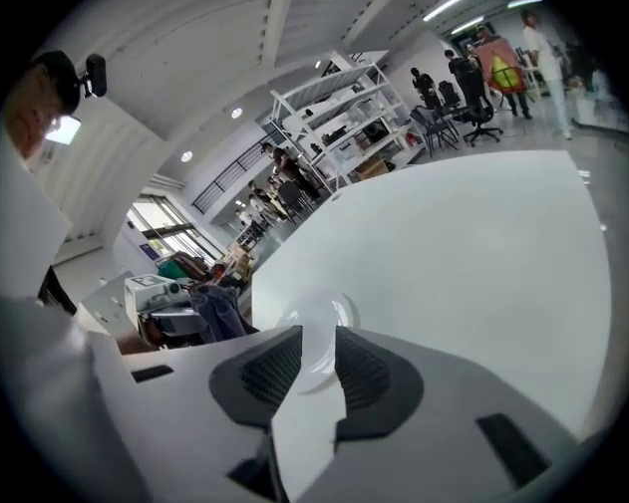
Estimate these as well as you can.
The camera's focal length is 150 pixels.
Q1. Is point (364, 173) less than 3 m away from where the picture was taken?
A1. Yes

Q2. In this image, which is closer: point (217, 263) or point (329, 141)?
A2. Point (329, 141)

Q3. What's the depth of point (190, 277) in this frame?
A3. ~2.42 m

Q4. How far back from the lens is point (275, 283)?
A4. ~0.46 m

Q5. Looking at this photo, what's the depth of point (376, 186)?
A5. ~0.46 m

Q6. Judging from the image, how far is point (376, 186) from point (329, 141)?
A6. ~1.77 m

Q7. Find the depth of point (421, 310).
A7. ~0.14 m

